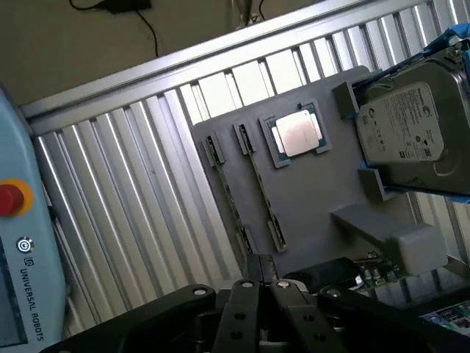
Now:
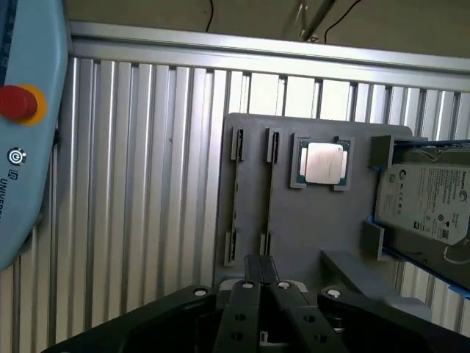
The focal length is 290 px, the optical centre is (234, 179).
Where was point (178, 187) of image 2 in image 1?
[178, 210]
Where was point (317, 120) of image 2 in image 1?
[276, 97]
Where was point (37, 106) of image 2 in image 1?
[22, 194]
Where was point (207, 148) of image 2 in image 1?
[188, 166]
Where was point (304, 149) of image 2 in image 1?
[274, 128]
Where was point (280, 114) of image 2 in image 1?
[240, 106]
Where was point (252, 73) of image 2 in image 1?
[199, 80]
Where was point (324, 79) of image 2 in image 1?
[266, 56]
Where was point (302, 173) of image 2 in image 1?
[281, 150]
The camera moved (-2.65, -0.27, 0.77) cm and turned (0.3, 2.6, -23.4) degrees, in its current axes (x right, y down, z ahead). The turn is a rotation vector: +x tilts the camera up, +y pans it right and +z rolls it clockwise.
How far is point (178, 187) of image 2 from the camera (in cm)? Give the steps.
Same point in image 1: (178, 210)
Lens distortion: small
Without the rotation = (178, 210) rotated by (-0.3, -2.6, 23.4) degrees = (156, 184)
Disparity in x = 156 - 178 = -22 px
Pixels from centre = 156 - 234 = -78 px
Depth = (focal length · move right - pixels from centre · move ahead) / disparity = (290 · (-2.65) - (-78) · 0.77) / (-22) = (-768.5 - (-60.06)) / (-22) = -708.44 / (-22) = 32.2 cm
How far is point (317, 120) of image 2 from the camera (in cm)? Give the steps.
Same point in image 1: (276, 97)
Lens distortion: small
Without the rotation = (276, 97) rotated by (-0.3, -2.6, 23.4) degrees = (291, 120)
Disparity in x = 291 - 317 = -26 px
Pixels from centre = 291 - 234 = 57 px
Depth = (focal length · move right - pixels from centre · move ahead) / disparity = (290 · (-2.65) - 57 · 0.77) / (-26) = (-768.5 - 43.89) / (-26) = -812.39 / (-26) = 31.2 cm
